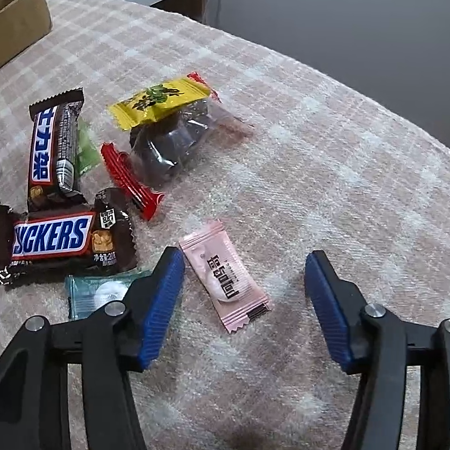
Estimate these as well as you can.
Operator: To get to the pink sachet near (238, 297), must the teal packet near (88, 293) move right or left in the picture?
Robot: right
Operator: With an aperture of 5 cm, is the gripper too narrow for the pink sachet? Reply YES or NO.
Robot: NO
